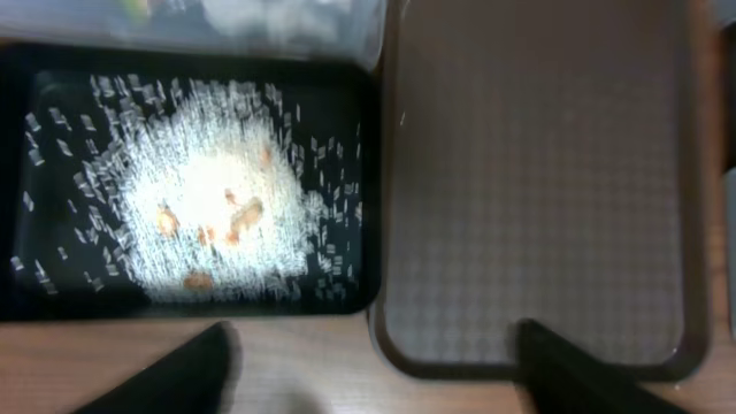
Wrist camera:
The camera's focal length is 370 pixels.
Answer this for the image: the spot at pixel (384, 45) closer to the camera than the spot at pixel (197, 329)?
no
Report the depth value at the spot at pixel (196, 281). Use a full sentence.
Looking through the camera, the spot at pixel (196, 281) is about 0.279 m away.
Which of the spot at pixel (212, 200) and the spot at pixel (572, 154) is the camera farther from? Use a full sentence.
Of the pair the spot at pixel (212, 200) and the spot at pixel (572, 154), the one farther out is the spot at pixel (572, 154).
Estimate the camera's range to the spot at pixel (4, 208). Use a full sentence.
From the lens, the spot at pixel (4, 208) is about 0.260 m away.
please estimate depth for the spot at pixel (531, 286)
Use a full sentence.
From where the picture was taken, the spot at pixel (531, 286) is about 0.317 m away.
